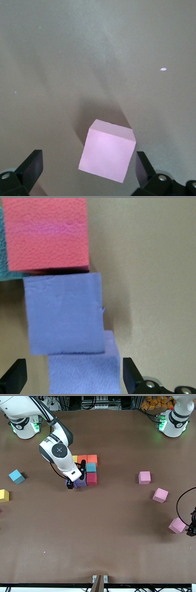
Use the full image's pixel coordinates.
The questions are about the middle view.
### What left-right shift would put the TCP in line with the end purple cube at pixel x=85, y=376, in centimeters? Round it.
1 cm right

### Camera-to-end purple cube at pixel x=85, y=376 range, in centimeters? Round it.
12 cm

